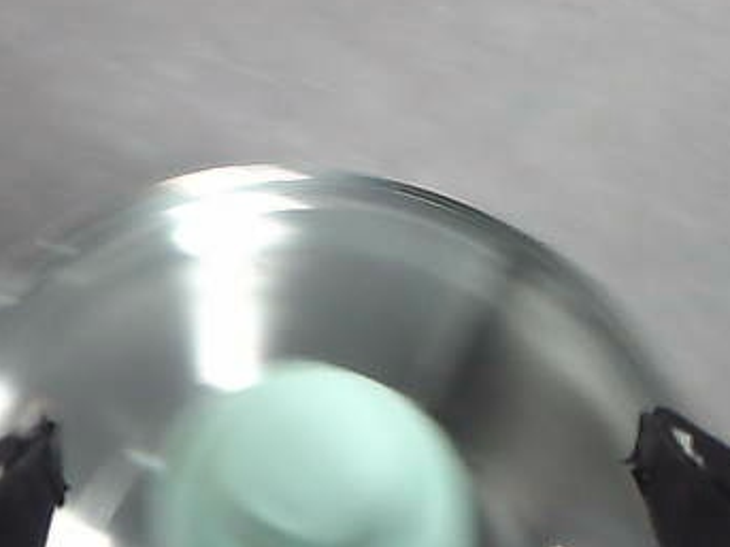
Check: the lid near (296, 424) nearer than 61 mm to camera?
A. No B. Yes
A
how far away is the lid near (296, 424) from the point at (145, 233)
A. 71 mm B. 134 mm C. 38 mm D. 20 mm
A
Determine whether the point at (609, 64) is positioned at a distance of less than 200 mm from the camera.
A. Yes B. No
B
